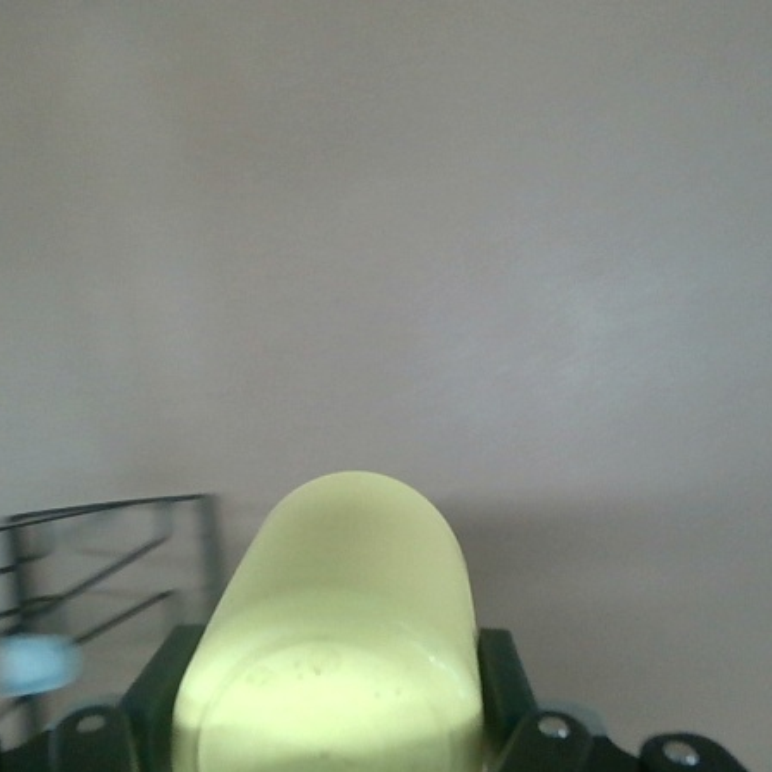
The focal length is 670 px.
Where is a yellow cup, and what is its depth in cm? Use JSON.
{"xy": [329, 698], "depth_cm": 11.6}
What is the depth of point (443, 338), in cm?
36.6
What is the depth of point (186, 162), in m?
0.396
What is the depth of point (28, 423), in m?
0.412
